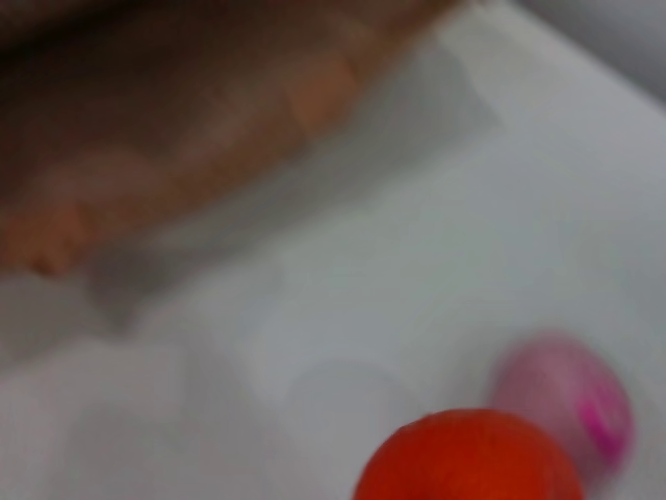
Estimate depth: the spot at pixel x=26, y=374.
Roughly 13.0 in.
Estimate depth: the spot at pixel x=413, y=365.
Roughly 12.8 in.
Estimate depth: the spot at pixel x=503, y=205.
Roughly 14.6 in.
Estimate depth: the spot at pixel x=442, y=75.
Roughly 16.7 in.
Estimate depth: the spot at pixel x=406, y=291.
Roughly 13.6 in.
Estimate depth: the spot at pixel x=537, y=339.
Roughly 13.0 in.
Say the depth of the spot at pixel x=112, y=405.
Roughly 12.7 in.
